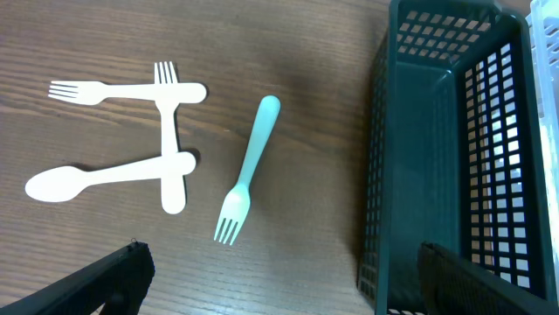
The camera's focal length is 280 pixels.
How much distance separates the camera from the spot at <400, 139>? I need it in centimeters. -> 31.1 cm.
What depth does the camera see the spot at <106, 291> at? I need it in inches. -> 2.9 in or so.
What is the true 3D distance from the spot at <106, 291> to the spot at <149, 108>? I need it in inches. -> Close to 10.4 in.
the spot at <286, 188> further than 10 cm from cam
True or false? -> True.
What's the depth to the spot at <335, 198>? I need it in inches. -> The spot at <335, 198> sits about 11.5 in away.
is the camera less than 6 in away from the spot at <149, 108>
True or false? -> False.
